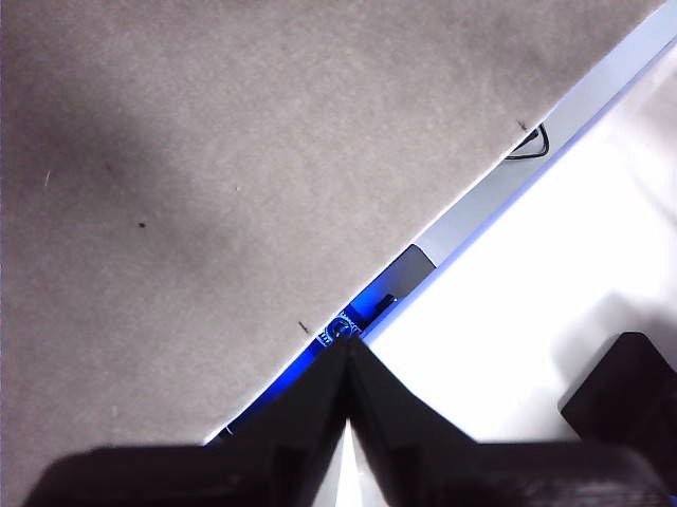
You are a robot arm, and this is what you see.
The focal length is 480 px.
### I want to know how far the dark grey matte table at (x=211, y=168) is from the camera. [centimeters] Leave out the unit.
28.2

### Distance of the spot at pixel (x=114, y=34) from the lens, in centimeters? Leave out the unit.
27.6

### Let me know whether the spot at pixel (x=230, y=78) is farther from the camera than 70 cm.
nope

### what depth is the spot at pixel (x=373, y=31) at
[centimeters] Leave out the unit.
32.8

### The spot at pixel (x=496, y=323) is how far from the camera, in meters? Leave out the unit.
0.324

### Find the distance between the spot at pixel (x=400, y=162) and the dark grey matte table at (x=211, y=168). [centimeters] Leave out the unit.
12.2

